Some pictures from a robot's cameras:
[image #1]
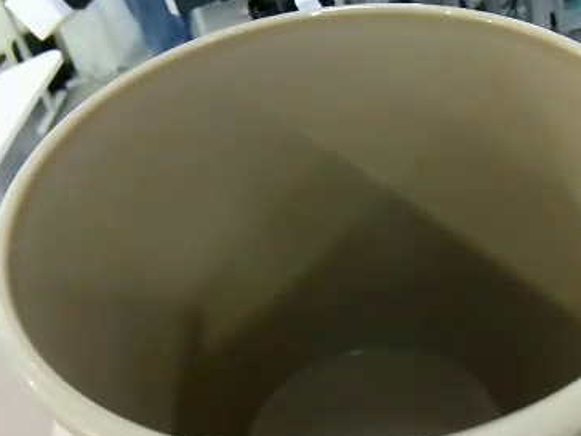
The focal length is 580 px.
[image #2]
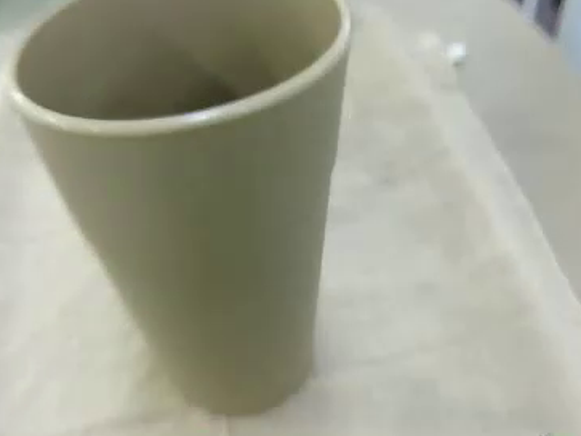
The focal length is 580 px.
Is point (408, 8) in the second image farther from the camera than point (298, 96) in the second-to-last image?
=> Yes.
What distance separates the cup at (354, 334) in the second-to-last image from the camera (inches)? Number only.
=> 5.6
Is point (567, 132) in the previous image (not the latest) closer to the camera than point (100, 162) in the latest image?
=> Yes.
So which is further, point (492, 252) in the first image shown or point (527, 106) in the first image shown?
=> point (492, 252) in the first image shown
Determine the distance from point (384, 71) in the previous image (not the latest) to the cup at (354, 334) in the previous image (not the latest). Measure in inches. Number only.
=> 2.6
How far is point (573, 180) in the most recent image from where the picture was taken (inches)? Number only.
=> 13.3
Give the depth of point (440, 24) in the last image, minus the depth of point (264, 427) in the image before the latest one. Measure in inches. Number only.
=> 13.5
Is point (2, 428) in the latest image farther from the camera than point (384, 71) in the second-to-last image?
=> Yes.
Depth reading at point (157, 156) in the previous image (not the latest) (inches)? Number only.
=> 4.1
